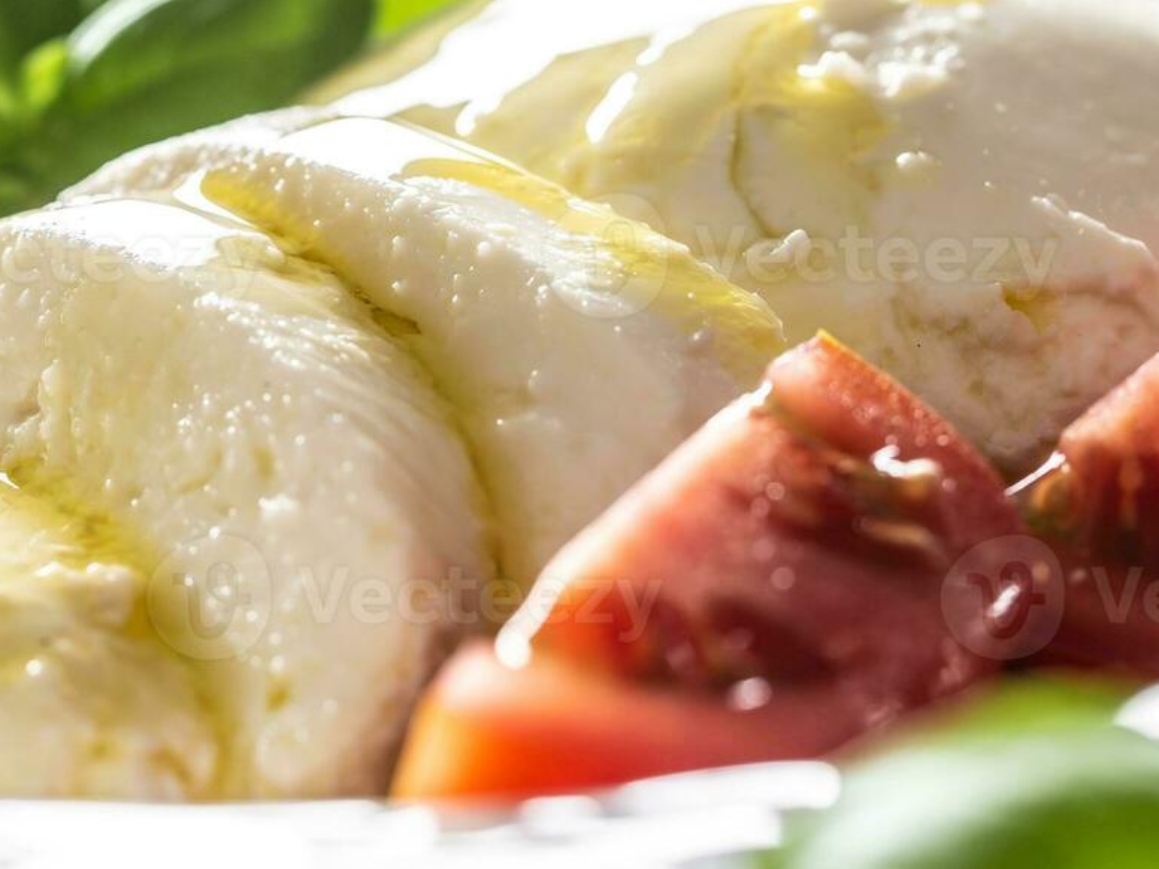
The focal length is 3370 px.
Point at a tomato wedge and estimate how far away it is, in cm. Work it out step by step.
Pixel: (743, 599)
Edges: (396, 783), (993, 472)
Span in pixels = √((993 − 396)² + (783 − 472)²) = 673 px
Real span ≈ 4.4 cm
Depth = focal length × real span / span in pixels = 3370 × 4.4 / 673 = 22.0 cm
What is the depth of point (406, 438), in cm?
24.2
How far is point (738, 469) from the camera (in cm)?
22.6
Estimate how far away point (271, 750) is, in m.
0.232
